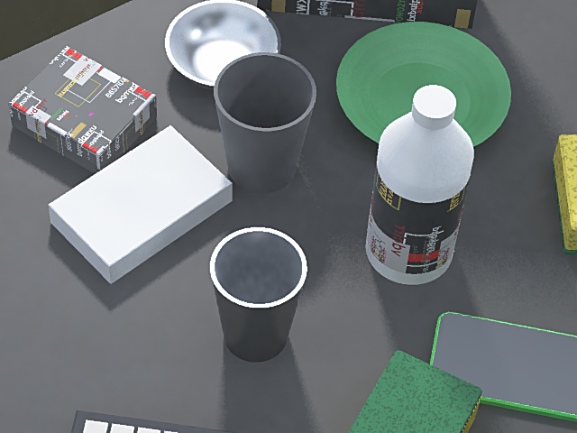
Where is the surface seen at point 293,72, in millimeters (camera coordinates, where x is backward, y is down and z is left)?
(-1276, -113, -4)

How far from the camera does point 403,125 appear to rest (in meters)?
1.165

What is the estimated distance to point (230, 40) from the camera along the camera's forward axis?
55.22 inches

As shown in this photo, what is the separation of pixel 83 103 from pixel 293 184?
18.2 centimetres

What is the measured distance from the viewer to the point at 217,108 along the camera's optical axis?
1247mm

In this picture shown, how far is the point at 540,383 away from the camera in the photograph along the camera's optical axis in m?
1.210

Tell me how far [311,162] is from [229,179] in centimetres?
6.9

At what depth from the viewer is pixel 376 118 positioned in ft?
4.443

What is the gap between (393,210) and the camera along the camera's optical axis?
1.200m

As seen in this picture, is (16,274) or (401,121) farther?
(16,274)

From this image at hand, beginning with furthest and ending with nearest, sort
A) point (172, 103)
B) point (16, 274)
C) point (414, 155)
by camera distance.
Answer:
point (172, 103) > point (16, 274) > point (414, 155)

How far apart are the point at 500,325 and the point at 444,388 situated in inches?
3.76

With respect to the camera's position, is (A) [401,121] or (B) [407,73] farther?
(B) [407,73]

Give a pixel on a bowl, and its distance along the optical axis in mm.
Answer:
(217, 38), 1402 mm

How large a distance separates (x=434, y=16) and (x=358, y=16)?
0.216ft

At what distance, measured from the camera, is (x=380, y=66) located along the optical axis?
138.7 centimetres

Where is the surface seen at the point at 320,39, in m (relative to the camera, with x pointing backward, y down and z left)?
(-1.413, -0.153, -0.028)

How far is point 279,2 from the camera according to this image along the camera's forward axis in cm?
141.9
